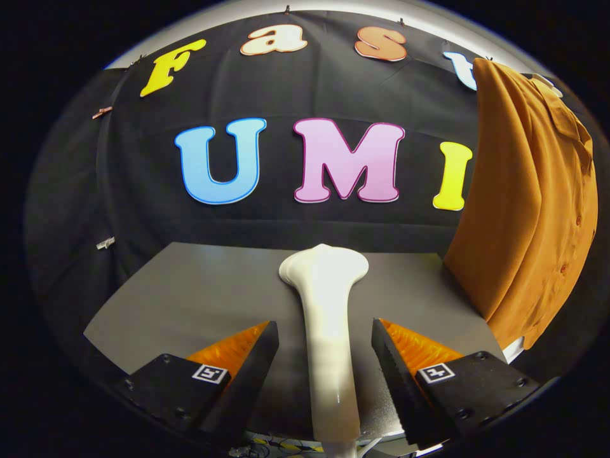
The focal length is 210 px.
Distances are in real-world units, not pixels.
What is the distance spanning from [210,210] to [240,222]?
0.429ft

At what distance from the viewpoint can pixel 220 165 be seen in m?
0.650

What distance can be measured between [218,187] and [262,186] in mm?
163

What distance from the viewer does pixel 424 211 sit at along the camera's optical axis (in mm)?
717

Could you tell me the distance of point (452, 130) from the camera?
0.566 meters

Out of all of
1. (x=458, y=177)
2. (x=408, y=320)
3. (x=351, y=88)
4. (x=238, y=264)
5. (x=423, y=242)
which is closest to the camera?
(x=408, y=320)

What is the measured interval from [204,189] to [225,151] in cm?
17.7

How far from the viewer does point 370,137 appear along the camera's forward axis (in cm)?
60.3

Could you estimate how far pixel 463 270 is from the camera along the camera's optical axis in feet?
0.703

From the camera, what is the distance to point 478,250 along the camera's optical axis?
18.5 centimetres

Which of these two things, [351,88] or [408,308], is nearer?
[408,308]

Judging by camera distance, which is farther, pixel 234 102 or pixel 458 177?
pixel 458 177

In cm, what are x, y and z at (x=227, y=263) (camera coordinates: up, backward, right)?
(-6.3, -32.1, -12.9)

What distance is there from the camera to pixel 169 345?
15.6 cm

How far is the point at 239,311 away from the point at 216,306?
0.034 m

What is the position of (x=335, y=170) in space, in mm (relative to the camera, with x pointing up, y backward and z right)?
(223, -657, 98)

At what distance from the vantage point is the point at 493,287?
0.156 m

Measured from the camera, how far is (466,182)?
0.659 meters

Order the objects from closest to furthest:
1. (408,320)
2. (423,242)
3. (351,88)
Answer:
(408,320) < (351,88) < (423,242)

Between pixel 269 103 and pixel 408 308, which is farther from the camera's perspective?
pixel 269 103

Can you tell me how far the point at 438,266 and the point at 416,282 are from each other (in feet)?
0.222

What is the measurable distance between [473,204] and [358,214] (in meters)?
0.533

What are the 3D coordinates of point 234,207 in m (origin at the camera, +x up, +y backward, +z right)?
(0.089, -0.719, -0.256)
